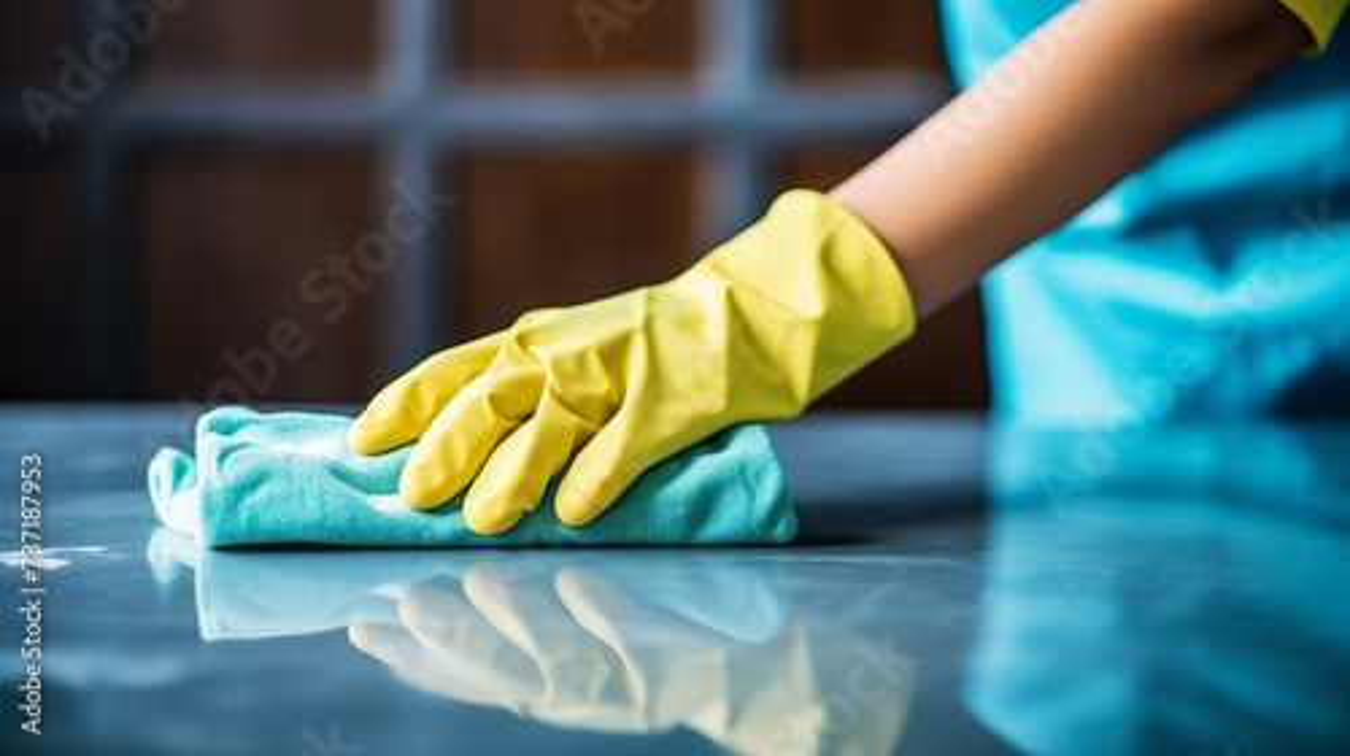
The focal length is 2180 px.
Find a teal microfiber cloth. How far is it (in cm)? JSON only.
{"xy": [371, 511], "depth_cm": 77.5}
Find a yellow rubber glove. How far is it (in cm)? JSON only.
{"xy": [641, 368], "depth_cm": 80.6}
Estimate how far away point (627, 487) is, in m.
0.79
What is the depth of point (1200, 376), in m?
1.19
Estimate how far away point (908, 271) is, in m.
0.87
